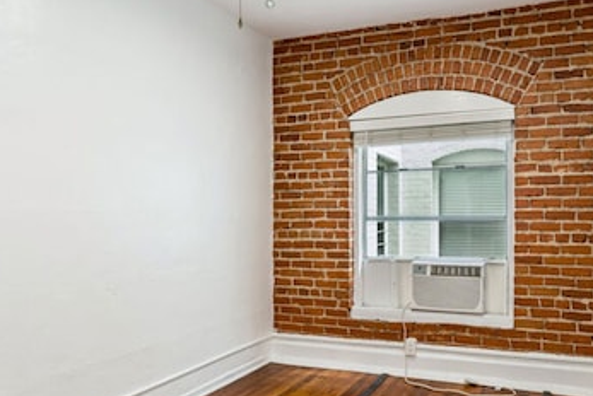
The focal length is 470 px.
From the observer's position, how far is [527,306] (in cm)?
295

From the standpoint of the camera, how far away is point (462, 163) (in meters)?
3.39

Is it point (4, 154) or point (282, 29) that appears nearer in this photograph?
point (4, 154)

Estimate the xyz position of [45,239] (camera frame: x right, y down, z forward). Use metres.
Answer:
(-1.10, 0.20, 2.33)

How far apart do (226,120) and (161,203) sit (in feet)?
2.80

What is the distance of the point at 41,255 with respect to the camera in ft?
7.57

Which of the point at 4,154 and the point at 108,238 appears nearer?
the point at 4,154

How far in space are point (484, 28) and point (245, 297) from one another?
8.59ft

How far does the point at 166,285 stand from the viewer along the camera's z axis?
2.93 meters

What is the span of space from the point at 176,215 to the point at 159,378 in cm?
97

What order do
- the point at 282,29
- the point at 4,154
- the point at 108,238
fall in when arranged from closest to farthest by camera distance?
the point at 4,154 → the point at 108,238 → the point at 282,29

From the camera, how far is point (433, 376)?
10.4ft

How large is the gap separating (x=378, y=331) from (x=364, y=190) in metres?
1.13

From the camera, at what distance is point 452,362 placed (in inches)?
124

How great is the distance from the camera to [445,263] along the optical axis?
327 cm

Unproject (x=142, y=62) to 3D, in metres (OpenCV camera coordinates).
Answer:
(-0.82, -0.74, 2.86)

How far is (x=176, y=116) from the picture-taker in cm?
308

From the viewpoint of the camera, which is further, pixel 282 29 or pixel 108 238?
pixel 282 29

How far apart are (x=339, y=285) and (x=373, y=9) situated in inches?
80.4

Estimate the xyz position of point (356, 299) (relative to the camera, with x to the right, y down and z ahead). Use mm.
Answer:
(495, 819, 3647)

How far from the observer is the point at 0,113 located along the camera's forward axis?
221 centimetres

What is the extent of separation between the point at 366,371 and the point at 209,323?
1.22 m

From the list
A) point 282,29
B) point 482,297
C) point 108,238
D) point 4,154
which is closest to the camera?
point 4,154
